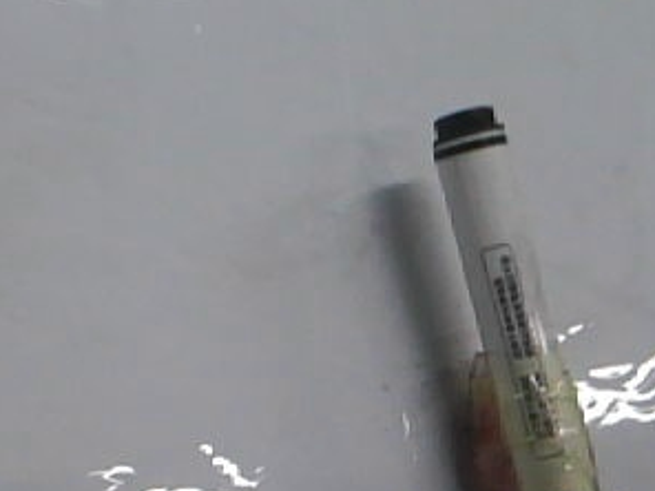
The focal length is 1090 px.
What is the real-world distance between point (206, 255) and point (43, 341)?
1.40 inches

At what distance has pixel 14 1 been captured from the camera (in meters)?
0.203

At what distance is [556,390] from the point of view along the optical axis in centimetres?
21.2

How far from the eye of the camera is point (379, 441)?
0.221 metres

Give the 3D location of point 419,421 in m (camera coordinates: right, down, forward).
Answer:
(0.019, 0.037, 0.226)

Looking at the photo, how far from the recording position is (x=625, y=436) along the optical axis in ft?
0.816

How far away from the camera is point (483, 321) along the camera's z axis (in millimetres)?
215

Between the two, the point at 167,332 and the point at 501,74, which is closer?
the point at 167,332

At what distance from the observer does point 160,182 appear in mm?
210

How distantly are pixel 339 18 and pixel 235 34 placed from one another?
2.4cm

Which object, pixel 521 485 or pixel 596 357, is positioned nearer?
pixel 521 485

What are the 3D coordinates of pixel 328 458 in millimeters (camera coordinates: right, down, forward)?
(0, 43, 216)

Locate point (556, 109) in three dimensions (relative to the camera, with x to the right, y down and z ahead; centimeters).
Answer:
(5.3, -3.1, 25.5)

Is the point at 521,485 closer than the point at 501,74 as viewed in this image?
Yes

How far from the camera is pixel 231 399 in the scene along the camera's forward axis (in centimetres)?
20.9

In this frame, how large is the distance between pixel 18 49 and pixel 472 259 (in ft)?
0.310

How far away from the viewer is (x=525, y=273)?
8.34 inches

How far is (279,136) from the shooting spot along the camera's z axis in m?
0.222

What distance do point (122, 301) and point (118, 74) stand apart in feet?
0.143

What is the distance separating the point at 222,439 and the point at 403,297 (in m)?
0.050

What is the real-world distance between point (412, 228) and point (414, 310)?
0.018 meters

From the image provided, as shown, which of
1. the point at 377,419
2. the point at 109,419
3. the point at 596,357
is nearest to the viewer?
the point at 109,419

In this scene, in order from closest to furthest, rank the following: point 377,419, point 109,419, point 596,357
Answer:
1. point 109,419
2. point 377,419
3. point 596,357
